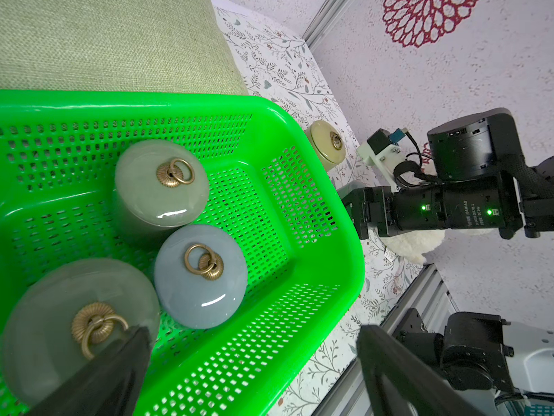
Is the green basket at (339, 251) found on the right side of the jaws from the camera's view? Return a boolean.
True

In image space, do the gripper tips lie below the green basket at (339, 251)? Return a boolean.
True

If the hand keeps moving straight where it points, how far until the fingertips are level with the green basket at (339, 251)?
0.191 m

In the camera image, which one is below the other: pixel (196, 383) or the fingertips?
Pixel (196, 383)

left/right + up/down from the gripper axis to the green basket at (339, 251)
Right: 0.107 m and down: 0.105 m

